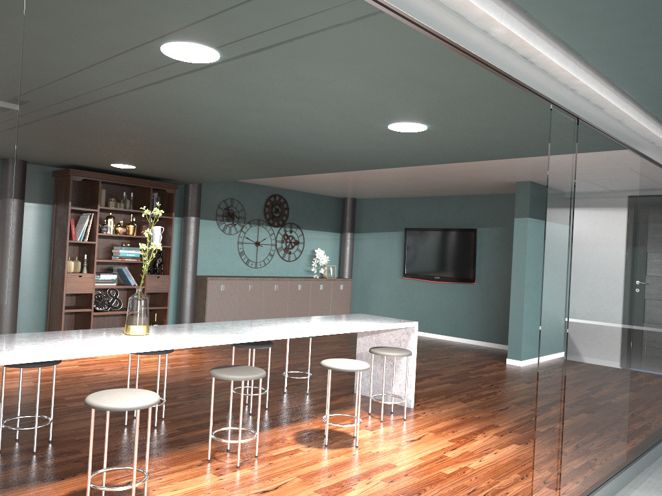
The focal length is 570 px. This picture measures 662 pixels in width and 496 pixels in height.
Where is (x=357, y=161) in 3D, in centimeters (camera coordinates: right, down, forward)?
(23, -76, 498)

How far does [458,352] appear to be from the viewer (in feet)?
25.1

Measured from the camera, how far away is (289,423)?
4.03 m

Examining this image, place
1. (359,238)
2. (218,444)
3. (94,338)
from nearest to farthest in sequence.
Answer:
1. (94,338)
2. (218,444)
3. (359,238)

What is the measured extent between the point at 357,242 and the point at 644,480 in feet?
23.1

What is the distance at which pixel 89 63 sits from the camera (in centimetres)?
267

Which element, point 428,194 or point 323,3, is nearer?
point 323,3

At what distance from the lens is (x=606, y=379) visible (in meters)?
2.96

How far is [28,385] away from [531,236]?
5538mm

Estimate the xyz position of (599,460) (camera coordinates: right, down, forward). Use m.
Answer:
(1.37, 1.09, 2.93)

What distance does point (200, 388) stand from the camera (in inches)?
193

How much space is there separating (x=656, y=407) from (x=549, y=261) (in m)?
2.02

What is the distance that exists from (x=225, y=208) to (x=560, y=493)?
6.52 metres

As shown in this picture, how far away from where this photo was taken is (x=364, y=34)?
7.02 ft

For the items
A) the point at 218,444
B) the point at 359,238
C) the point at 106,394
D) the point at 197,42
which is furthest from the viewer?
the point at 359,238

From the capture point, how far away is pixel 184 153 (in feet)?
16.7

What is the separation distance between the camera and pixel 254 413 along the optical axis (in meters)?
4.24

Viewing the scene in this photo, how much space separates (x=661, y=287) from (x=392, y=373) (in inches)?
82.9

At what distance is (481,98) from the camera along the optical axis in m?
2.89

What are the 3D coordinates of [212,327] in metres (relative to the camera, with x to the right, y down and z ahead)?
(-0.76, 0.51, 3.68)

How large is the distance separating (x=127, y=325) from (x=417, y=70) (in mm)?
2038

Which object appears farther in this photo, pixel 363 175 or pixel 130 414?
pixel 363 175
